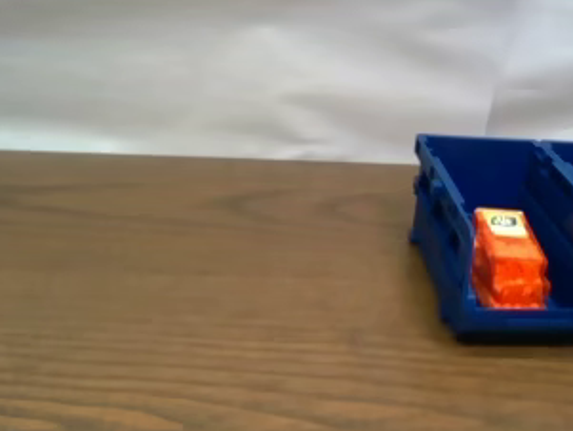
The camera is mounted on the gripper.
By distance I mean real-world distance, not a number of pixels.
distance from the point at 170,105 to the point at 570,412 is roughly 43.8 cm
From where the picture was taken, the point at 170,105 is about 60.3 cm away.
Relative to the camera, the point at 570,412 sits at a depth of 33.3 cm.
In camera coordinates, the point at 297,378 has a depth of 35.3 cm.
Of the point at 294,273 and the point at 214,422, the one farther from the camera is the point at 294,273.
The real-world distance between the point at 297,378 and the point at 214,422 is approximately 5.7 cm.
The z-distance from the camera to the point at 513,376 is 35.9 cm.
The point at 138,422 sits 32.1 cm from the camera.
